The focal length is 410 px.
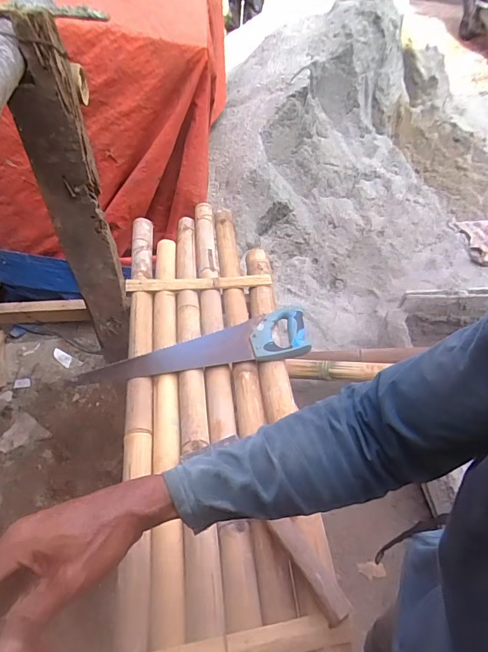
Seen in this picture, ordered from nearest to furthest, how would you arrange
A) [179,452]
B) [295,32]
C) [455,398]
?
[455,398] → [179,452] → [295,32]

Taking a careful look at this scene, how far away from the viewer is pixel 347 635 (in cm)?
54.4

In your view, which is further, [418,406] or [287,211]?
[287,211]

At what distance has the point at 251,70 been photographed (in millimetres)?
2232

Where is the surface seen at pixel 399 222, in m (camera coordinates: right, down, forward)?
(0.908, -0.605, 2.373)

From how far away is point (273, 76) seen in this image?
6.716 feet

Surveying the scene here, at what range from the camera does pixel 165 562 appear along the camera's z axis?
61.6cm

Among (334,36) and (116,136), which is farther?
(334,36)

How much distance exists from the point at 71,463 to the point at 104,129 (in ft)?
3.868

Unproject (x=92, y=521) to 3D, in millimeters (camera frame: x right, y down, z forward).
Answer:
(-119, 153, 317)

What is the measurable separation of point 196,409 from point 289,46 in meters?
2.175

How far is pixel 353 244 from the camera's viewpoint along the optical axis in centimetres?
230.2

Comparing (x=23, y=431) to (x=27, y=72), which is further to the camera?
(x=23, y=431)

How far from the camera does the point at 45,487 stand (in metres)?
1.488

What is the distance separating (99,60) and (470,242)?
2.155 m

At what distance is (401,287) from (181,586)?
1897 mm

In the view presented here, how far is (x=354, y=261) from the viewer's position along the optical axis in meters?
2.237

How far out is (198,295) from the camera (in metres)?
0.994

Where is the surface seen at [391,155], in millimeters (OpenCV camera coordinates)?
(916, -1061, 2526)

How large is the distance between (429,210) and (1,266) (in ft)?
7.612

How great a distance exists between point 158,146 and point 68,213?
626 millimetres

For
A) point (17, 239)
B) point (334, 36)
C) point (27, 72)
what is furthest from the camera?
point (334, 36)

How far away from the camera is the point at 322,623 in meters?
0.547
